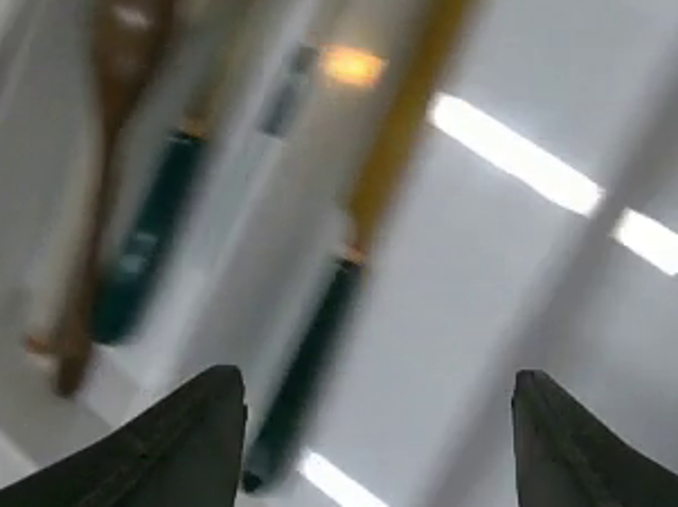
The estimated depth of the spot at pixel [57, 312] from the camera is 0.330 m.
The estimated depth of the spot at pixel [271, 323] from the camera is 0.279 m.
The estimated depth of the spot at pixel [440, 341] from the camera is 0.254 m.
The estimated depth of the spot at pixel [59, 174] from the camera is 0.339 m.
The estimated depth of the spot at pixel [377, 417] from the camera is 0.265 m.
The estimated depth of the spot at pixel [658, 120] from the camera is 0.224 m.
